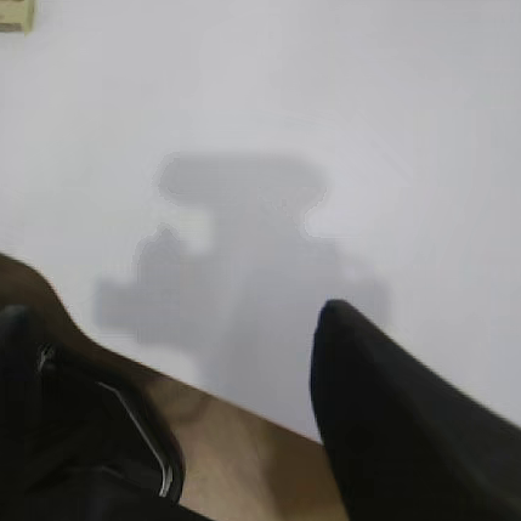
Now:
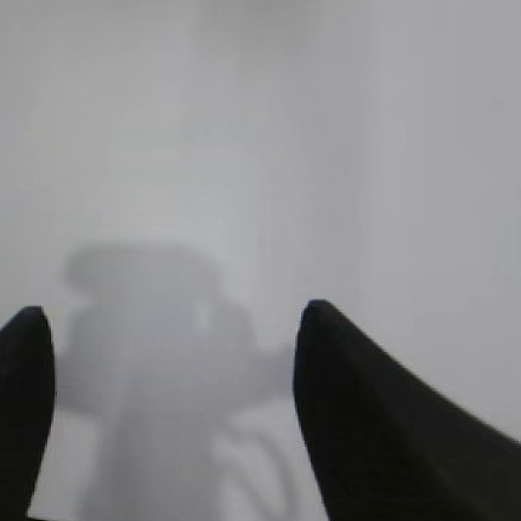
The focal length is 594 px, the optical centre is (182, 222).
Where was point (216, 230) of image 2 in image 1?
[382, 125]
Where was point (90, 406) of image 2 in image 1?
[215, 274]
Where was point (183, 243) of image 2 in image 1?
[343, 132]
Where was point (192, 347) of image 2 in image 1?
[329, 242]
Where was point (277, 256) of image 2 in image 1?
[445, 167]
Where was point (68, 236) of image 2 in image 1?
[222, 102]
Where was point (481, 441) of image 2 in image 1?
on the gripper
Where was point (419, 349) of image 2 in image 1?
out of view
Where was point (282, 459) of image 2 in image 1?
hidden
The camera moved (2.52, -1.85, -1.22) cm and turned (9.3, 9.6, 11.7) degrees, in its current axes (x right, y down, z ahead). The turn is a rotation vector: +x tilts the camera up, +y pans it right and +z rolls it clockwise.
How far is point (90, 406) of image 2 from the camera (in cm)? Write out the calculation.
Match in image 1: (215, 274)
Lens distortion: small
Corrected for the turn = (215, 274) rotated by (-9.3, -9.6, -11.7) degrees = (135, 376)
Shift in x = 135 - 90 = 45 px
Pixels from centre = 135 - 182 = -47 px
Depth = (focal length × move right - pixels from centre × move ahead) / shift = (594 × 2.52 - (-47) × (-1.22)) / 45 = (1496.88 - 57.34) / 45 = 1439.54 / 45 = 32.0 cm
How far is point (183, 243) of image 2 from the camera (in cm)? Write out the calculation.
Match in image 1: (343, 132)
Lens distortion: small
Corrected for the turn = (343, 132) rotated by (-9.3, -9.6, -11.7) degrees = (228, 210)
Shift in x = 228 - 183 = 45 px
Pixels from centre = 228 - 182 = 46 px
Depth = (focal length × move right - pixels from centre × move ahead) / shift = (594 × 2.52 - 46 × (-1.22)) / 45 = (1496.88 - (-56.12)) / 45 = 1553 / 45 = 34.5 cm
